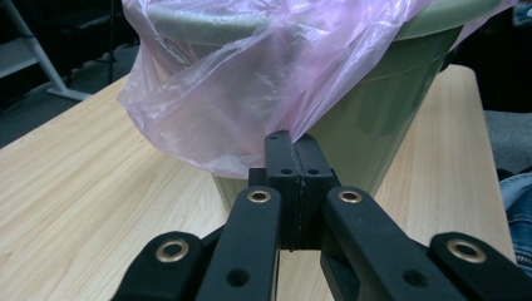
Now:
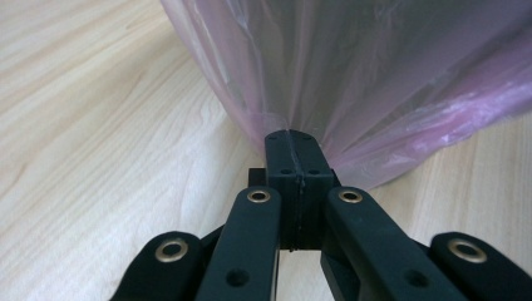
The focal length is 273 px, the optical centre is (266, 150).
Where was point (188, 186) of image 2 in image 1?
hidden
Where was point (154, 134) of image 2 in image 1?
[165, 223]
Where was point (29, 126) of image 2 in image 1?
[73, 228]
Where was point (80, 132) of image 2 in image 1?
[111, 228]
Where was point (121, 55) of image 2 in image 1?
[137, 164]
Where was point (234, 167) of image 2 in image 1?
hidden
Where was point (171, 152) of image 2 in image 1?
hidden
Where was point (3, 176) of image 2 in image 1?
[56, 269]
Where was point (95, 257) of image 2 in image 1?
out of view
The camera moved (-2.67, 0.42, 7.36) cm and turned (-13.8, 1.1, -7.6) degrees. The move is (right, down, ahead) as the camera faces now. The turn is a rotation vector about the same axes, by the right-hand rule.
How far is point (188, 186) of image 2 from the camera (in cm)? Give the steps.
Same point in image 1: hidden, so can't triangulate
Depth ≈ 17.9 cm
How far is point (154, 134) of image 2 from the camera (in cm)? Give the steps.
Same point in image 1: (165, 223)
Lens distortion: small
Corrected for the turn = (165, 223) rotated by (13.8, -1.1, 7.6) degrees = (158, 142)
Shift in y = 142 - 134 = 8 px, too small to triangulate
Depth ≈ 20.1 cm
